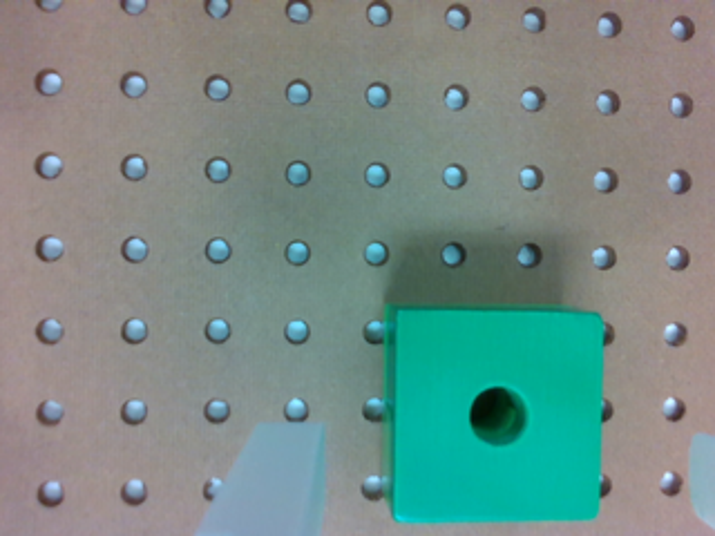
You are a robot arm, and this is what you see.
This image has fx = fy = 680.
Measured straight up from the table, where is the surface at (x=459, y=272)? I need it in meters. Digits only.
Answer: 0.000
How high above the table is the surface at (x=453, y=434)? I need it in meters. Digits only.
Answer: 0.031
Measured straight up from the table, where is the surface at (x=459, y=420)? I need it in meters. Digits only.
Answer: 0.031
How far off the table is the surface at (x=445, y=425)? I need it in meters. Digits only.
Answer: 0.031
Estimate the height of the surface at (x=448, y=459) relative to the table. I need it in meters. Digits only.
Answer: 0.031
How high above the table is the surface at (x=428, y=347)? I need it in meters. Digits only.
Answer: 0.031
